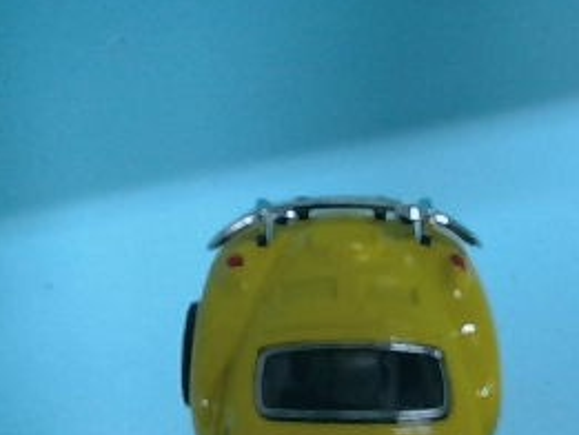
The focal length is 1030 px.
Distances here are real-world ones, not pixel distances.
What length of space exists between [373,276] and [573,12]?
0.134 meters

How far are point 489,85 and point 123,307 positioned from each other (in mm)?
110

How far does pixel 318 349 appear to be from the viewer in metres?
0.141

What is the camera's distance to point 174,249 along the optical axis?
266 millimetres

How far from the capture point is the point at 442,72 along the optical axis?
0.846 feet

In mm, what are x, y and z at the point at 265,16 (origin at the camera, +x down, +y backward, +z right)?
(-50, -255, -6)

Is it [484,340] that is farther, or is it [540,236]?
[540,236]

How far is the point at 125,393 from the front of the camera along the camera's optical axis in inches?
10.87

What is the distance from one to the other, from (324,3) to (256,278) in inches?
4.74

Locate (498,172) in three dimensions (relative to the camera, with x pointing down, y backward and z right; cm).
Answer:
(-1.2, -26.3, 5.3)

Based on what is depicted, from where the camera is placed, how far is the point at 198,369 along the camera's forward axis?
0.149 m

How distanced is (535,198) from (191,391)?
0.465 feet

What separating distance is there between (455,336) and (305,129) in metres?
0.122

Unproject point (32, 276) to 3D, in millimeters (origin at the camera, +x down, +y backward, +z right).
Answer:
(15, -269, -67)

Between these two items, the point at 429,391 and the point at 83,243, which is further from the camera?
the point at 83,243

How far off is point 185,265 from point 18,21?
0.243 ft

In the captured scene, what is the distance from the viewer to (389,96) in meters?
0.259

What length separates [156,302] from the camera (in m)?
0.270

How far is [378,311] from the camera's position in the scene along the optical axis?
14.4 centimetres

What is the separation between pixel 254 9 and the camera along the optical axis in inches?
10.02

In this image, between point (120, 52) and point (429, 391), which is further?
point (120, 52)
